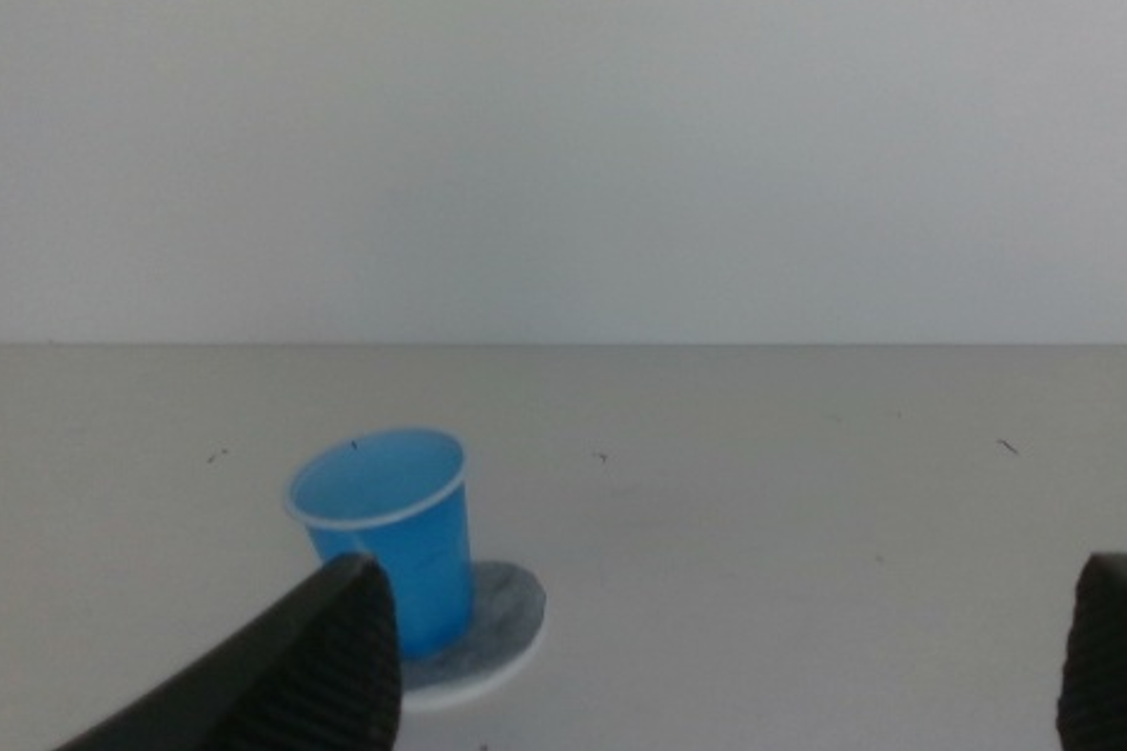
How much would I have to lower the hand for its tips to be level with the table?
235 mm
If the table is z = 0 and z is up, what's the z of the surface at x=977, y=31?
187 mm
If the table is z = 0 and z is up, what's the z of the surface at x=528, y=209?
85 mm
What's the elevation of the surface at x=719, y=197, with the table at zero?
93 mm
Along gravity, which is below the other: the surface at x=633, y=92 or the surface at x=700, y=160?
the surface at x=700, y=160
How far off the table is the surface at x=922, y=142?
126 mm
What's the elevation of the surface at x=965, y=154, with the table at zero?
119 mm
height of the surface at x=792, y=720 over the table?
0 mm
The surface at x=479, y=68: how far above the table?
172 mm
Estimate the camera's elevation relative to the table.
317 mm
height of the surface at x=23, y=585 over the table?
0 mm
